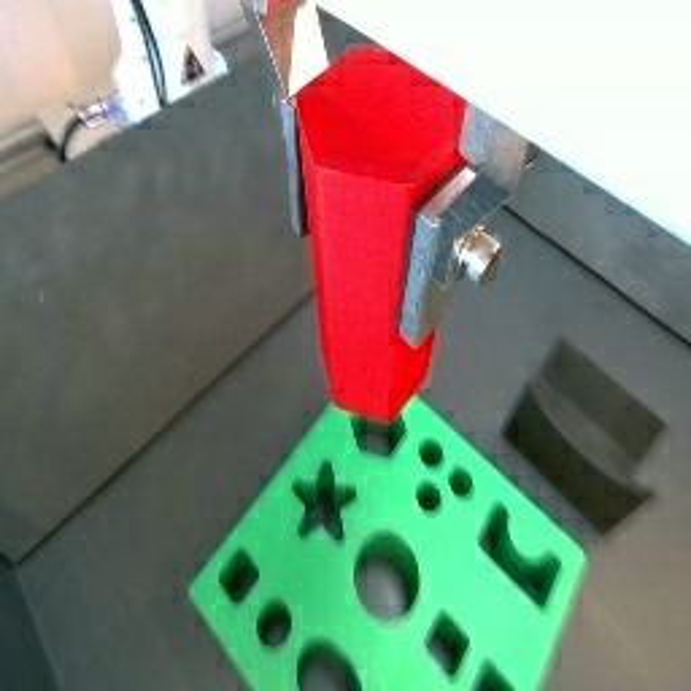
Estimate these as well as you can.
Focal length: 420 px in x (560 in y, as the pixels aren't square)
- Where along the depth axis is the bright green plastic block at column 384, row 573, counting from the camera? Answer in a sentence.
- Relative to the camera, the bright green plastic block at column 384, row 573 sits at a depth of 37.2 centimetres.
- Which is closest to the camera between the surface at column 292, row 551 and the tall glossy red hexagonal peg at column 368, row 244? Answer in a sentence.
- Out of the surface at column 292, row 551 and the tall glossy red hexagonal peg at column 368, row 244, closest to the camera is the tall glossy red hexagonal peg at column 368, row 244.
- Compute the depth of the surface at column 473, row 565 in camera coordinates. Answer in a sentence.
- In camera coordinates, the surface at column 473, row 565 has a depth of 33.7 centimetres.
- What is the depth separation between the surface at column 449, row 109 and the surface at column 22, row 28, the farther of the two? Answer in a sentence.
- The additional distance from the camera to the surface at column 22, row 28, beyond the surface at column 449, row 109, is 51.9 centimetres.
- How much farther than the surface at column 384, row 195 is the surface at column 581, row 322 from the camera? Answer in a sentence.
- Measured from the camera, the surface at column 581, row 322 sits behind the surface at column 384, row 195 by 40.6 centimetres.
- Depth reading at the surface at column 190, row 174? Answer in a sentence.
- The distance from the camera to the surface at column 190, row 174 comes out to 43.0 centimetres.
